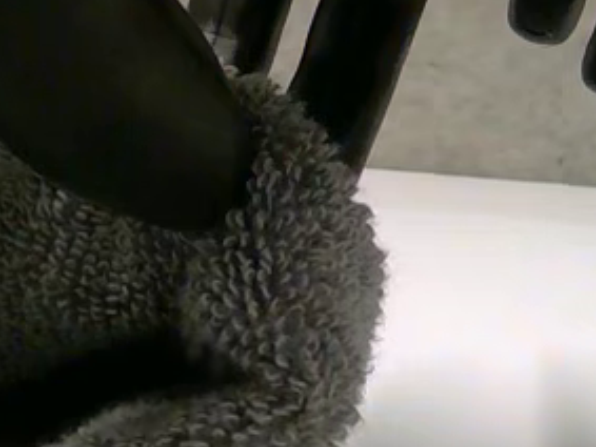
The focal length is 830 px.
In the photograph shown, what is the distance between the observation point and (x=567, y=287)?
41.5cm

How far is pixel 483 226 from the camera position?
1.698ft

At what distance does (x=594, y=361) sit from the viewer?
33.5 cm

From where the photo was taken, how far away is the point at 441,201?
1.921 ft

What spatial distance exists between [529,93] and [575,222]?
0.149 metres

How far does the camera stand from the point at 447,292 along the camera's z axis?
1.335ft

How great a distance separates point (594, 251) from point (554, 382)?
173mm

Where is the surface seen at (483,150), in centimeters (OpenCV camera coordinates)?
(14.7, -5.7, 66.5)

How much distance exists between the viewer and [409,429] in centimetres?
28.8

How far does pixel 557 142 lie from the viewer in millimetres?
648

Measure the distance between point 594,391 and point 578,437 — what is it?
0.036m

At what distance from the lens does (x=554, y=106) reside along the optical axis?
64.3cm

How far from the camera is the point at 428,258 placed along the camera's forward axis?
1.502 ft

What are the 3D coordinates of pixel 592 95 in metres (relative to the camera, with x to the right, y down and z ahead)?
(0.223, -0.096, 0.634)

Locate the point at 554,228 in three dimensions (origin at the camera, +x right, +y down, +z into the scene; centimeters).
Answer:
(16.1, 0.4, 52.1)
